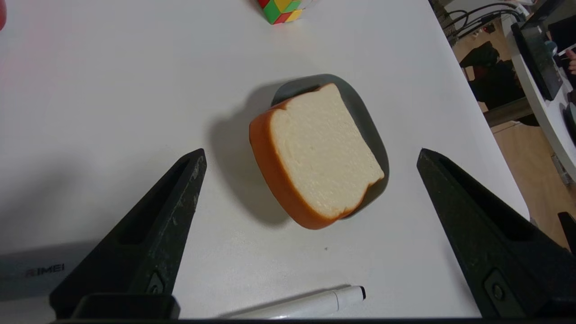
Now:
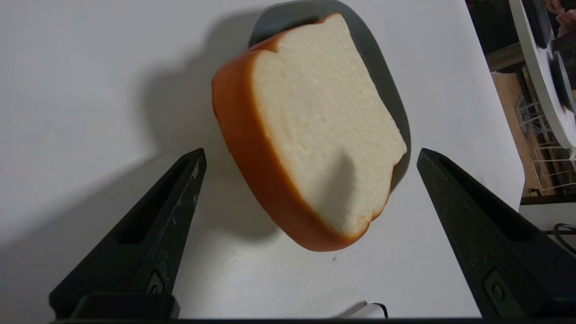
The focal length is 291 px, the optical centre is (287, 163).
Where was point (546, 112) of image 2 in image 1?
[561, 159]
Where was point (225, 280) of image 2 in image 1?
[249, 245]
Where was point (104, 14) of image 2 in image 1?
[193, 89]
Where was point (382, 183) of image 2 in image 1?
[355, 192]
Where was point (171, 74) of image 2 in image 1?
[225, 121]
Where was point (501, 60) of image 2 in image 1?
[515, 111]
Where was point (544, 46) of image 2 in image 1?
[551, 98]
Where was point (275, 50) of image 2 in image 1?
[284, 108]
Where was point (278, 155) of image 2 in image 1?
[282, 164]
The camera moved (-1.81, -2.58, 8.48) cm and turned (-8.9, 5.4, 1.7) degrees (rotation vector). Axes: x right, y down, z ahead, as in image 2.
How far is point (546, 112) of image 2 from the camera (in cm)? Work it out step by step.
Same point in image 1: (561, 159)
Lens distortion: small
Without the rotation = (561, 159) rotated by (8.9, -5.4, -1.7) degrees = (516, 108)
Parallax in x = 516 - 546 = -30 px
Pixels from centre = 516 - 287 = 229 px
Depth = (focal length · move right - pixels from centre · move ahead) / parallax = (291 · (-1.81) - 229 · 8.48) / (-30) = (-526.71 - 1941.92) / (-30) = -2468.63 / (-30) = 82.3 cm
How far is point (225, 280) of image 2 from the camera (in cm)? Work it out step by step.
Same point in image 1: (249, 245)
Lens distortion: small
Without the rotation = (249, 245) rotated by (8.9, -5.4, -1.7) degrees = (224, 200)
Parallax in y = 200 - 280 = -80 px
Pixels from centre = 200 - 163 = 37 px
Depth = (focal length · move down - pixels from centre · move ahead) / parallax = (291 · (-2.58) - 37 · 8.48) / (-80) = (-750.78 - 313.76) / (-80) = -1064.54 / (-80) = 13.3 cm
